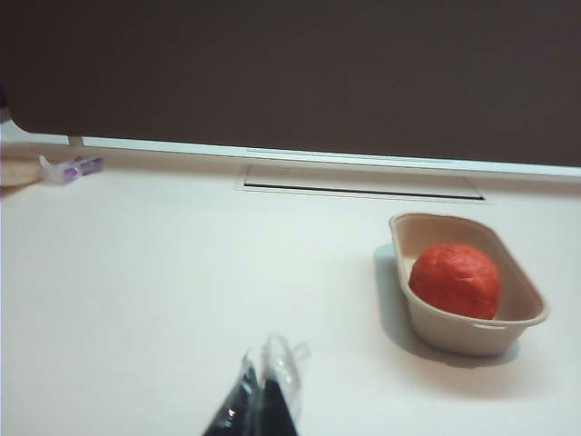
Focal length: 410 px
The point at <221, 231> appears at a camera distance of 0.510 m.
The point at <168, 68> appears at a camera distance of 0.678 m.
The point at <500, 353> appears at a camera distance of 0.345 m.
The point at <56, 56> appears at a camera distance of 0.671 m.
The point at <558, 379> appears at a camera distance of 0.324 m.
